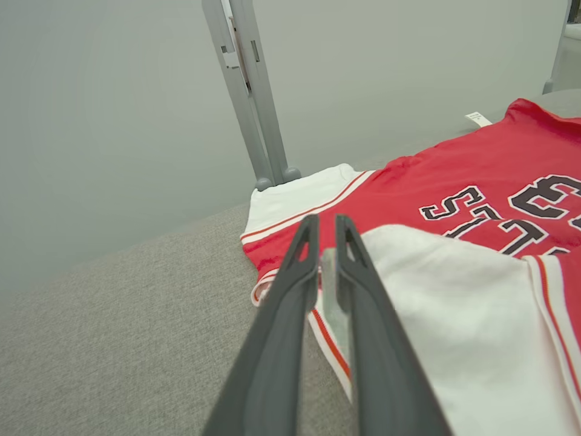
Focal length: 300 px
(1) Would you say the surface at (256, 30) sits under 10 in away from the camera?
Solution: no
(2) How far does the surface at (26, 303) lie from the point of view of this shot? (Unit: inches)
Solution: 11.3
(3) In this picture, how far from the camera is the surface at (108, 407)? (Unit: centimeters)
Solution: 18.0
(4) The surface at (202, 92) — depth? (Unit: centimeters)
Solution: 53.8
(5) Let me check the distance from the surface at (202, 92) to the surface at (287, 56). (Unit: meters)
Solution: 0.174
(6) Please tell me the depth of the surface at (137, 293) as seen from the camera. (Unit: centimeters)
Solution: 25.5
